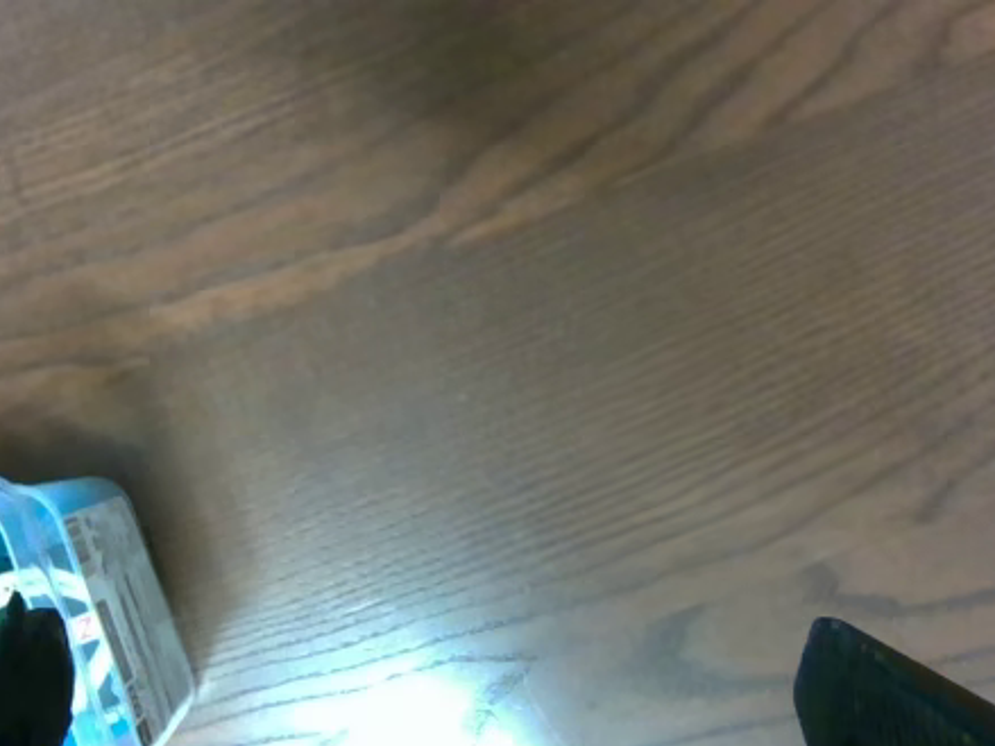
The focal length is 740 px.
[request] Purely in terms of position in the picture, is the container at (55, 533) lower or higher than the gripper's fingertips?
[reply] Higher.
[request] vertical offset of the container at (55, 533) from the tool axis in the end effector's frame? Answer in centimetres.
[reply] Down by 7.4 cm.
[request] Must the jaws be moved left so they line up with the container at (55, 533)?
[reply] Yes.
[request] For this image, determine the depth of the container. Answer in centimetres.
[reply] 25.3 cm.
